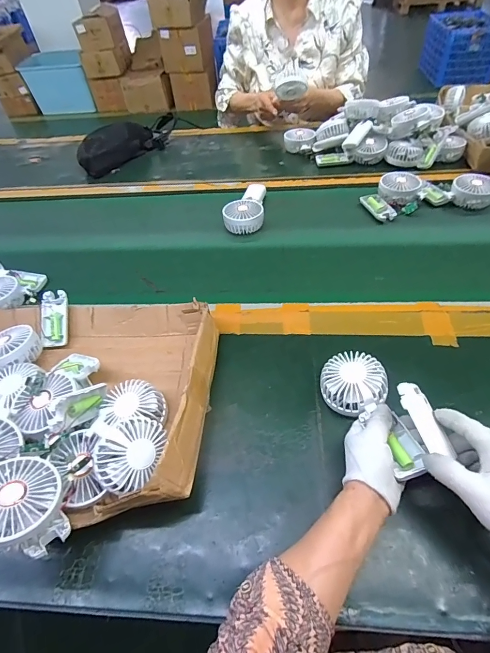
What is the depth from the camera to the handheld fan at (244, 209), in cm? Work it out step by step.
Edge pixels: (250, 184), (250, 234)
Real size parallel to the image plane ≈ 11.4 cm
Apparent size = 234 - 184 = 50 px
Focal length ≈ 360 px
Distance = focal length × real size / apparent size = 360 × 11.4 / 50 = 82.1 cm
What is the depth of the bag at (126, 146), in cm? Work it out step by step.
Edge pixels: (78, 163), (175, 117)
Real size parallel to the image plane ≈ 33.1 cm
Apparent size = √((175 - 78)² + (163 - 117)²) = 107 px
Distance = focal length × real size / apparent size = 360 × 33.1 / 107 = 111.4 cm
